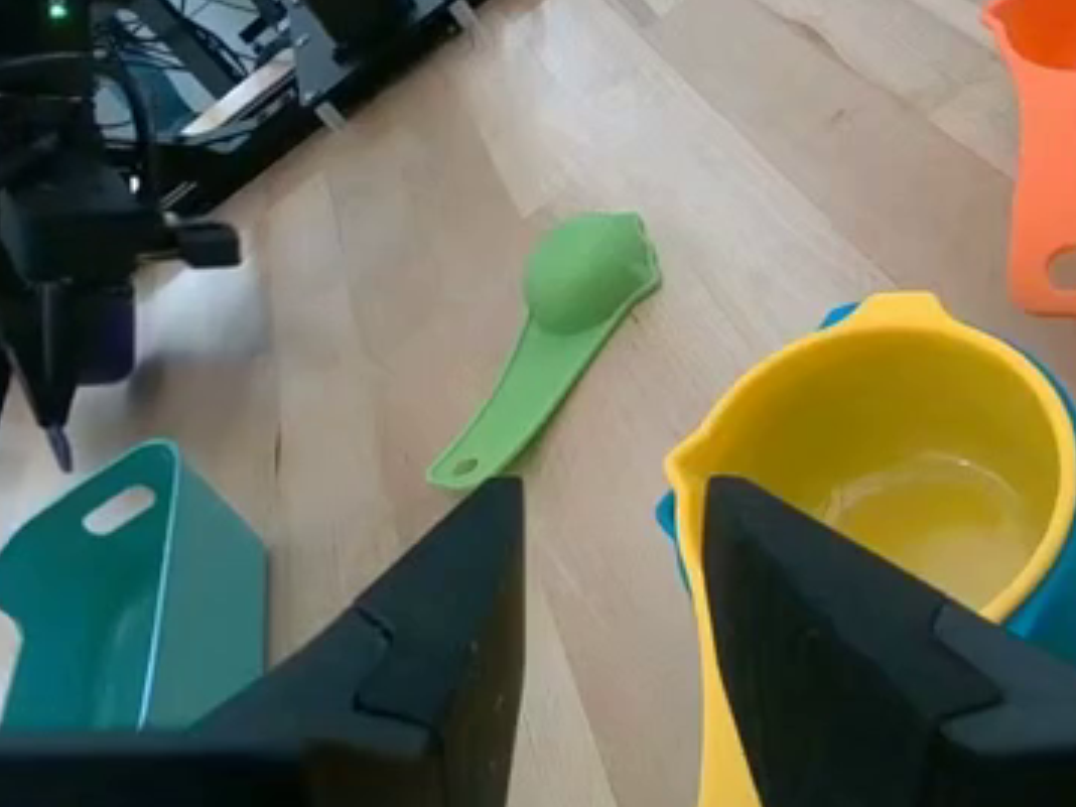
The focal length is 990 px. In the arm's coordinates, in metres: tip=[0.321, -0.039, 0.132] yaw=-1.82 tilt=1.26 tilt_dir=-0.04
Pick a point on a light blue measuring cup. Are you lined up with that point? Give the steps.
Light blue measuring cup: pixel (1062, 572)
Going straight down, the gripper lands: below the image
Gap right in the image ≈ 0.039 m
Gap up in the image ≈ 0.034 m
Image right, in the arm's axes = (cos(yaw), sin(yaw)) = (cos(-1.82), sin(-1.82)) = (-0.247, -0.969)
Image up, in the arm's axes = (-sin(yaw), cos(yaw)) = (0.969, -0.247)
Move = gap right * image right + gap up * image up = 0.039 * (-0.247, -0.969) + 0.034 * (0.969, -0.247) = (0.023, -0.046) m
Goal = tip + move = (0.321, -0.039) + (0.023, -0.046) = (0.344, -0.085) m
Length of the move = sqrt(0.023^2 + (-0.046)^2) = 0.051 m
Lined up (within 0.02 m)? 0.051 >= 0.02, so no
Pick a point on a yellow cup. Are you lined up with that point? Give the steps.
Yellow cup: pixel (902, 491)
Going straight down, the gripper lands: below the image
Gap right in the image ≈ 0.014 m
Gap up in the image ≈ 0.085 m
Image right, in the arm's axes = (cos(yaw), sin(yaw)) = (cos(-1.82), sin(-1.82)) = (-0.247, -0.969)
Image up, in the arm's axes = (-sin(yaw), cos(yaw)) = (0.969, -0.247)
Move = gap right * image right + gap up * image up = 0.014 * (-0.247, -0.969) + 0.085 * (0.969, -0.247) = (0.079, -0.035) m
Goal = tip + move = (0.321, -0.039) + (0.079, -0.035) = (0.400, -0.074) m
Length of the move = sqrt(0.079^2 + (-0.035)^2) = 0.086 m
Lined up (within 0.02 m)? 0.086 >= 0.02, so no
